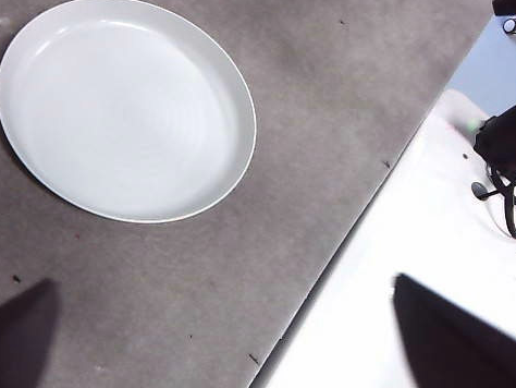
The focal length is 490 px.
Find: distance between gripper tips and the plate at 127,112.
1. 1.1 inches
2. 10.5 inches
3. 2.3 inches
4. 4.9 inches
2
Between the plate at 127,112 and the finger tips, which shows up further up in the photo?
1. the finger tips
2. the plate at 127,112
2
